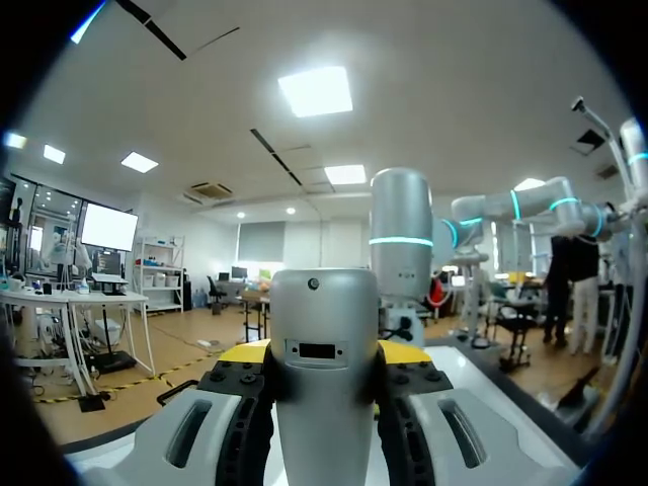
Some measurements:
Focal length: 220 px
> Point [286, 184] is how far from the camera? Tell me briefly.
Maybe 3.77 m.
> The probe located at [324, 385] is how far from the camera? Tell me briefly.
Maybe 0.07 m.
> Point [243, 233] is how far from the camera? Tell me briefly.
Maybe 5.55 m.
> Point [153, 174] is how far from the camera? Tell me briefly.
Maybe 2.68 m.
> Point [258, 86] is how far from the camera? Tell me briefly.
Maybe 1.46 m.
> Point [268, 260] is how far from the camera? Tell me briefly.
Maybe 5.32 m.
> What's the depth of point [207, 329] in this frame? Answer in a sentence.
It's 2.99 m away.
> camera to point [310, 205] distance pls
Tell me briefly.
Looks like 4.61 m.
